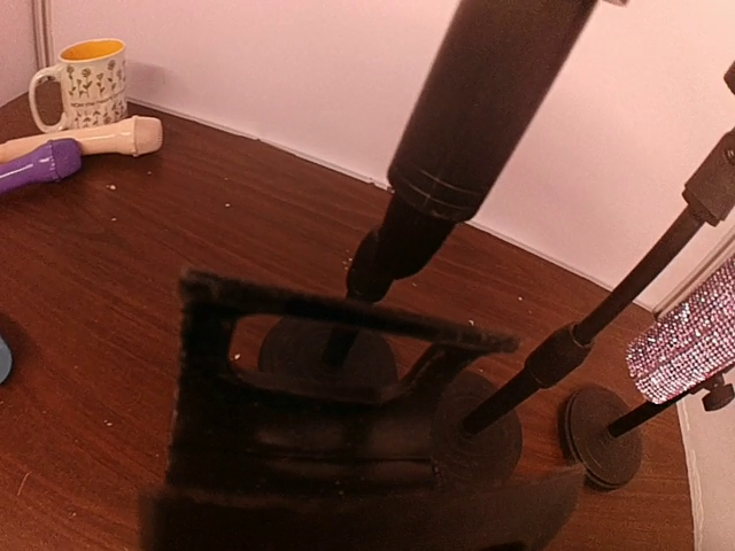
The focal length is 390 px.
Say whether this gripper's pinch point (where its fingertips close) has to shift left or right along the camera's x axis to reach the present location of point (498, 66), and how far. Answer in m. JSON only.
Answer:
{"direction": "right", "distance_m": 0.028}

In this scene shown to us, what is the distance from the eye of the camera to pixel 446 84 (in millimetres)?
90

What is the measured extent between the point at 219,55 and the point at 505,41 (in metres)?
0.496

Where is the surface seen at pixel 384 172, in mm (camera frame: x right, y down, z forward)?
(15, -136, 518)

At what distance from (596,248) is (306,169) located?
419mm

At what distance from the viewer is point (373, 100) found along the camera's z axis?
44.8 centimetres

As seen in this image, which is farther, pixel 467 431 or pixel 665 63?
pixel 665 63

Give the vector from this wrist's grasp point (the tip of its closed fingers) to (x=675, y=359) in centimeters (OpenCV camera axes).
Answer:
(12.9, -1.7, 3.8)

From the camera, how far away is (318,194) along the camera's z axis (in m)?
0.445

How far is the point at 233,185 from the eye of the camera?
1.359 ft

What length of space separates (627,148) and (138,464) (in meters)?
0.581

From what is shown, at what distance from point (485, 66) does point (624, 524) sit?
404 millimetres

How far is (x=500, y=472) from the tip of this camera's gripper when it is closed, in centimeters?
22.0

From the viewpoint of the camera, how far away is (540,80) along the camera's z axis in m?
0.083

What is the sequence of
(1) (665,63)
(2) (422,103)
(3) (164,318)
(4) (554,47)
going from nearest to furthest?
(4) (554,47)
(2) (422,103)
(3) (164,318)
(1) (665,63)

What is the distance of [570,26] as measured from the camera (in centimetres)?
7.1

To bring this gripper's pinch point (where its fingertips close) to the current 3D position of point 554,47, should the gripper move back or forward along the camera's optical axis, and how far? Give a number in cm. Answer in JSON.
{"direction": "back", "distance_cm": 1.7}

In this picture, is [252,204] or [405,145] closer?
[405,145]

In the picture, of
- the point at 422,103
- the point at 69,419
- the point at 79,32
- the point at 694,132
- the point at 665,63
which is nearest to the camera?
the point at 422,103

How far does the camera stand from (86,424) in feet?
0.681

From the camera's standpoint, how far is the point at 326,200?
1.449 feet

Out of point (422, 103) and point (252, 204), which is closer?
point (422, 103)

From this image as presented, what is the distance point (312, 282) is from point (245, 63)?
31.9 centimetres

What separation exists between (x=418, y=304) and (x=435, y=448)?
14.9 centimetres

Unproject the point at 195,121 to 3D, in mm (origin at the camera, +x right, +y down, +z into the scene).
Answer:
(-266, -228, 513)

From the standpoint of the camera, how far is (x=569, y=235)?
1.644 ft

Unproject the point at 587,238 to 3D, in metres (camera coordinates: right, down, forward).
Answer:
(0.303, -0.049, 0.495)
